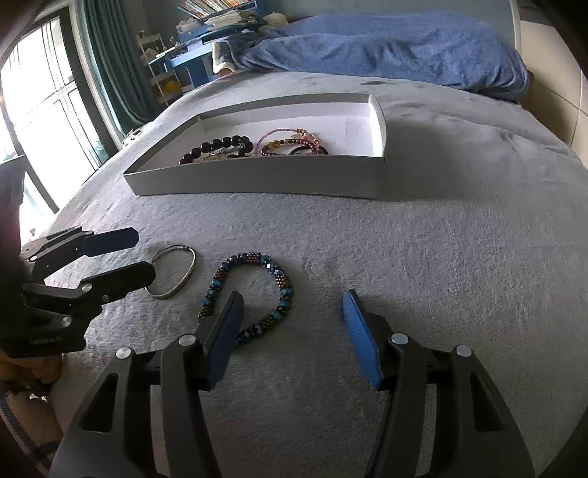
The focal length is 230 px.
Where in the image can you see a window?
(44, 110)

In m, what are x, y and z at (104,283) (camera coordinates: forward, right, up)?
(0.098, -0.111, -0.025)

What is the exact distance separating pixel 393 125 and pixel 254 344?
12.00 inches

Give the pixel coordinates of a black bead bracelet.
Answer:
[220, 143]

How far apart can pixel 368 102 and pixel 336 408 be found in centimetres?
32.7

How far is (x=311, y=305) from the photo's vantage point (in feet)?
0.387

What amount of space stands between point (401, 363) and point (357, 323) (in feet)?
0.105

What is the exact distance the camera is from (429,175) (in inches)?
6.89

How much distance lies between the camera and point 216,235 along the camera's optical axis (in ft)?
0.548

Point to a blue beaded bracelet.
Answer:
(258, 257)

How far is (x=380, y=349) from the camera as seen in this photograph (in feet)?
0.232

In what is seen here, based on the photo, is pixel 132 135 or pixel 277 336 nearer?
pixel 277 336

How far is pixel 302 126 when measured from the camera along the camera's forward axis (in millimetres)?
275

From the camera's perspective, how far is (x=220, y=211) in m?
0.185

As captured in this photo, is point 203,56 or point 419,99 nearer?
point 419,99

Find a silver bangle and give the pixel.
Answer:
(192, 267)

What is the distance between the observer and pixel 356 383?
86mm

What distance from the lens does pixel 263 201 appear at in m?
0.183

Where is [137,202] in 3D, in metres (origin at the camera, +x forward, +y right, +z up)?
(0.235, -0.193, 0.048)

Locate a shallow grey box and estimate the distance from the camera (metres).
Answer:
(258,181), 0.179 metres

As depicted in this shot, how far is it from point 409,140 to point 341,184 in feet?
0.485

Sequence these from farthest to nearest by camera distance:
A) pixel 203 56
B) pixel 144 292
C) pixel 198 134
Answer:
pixel 203 56
pixel 198 134
pixel 144 292
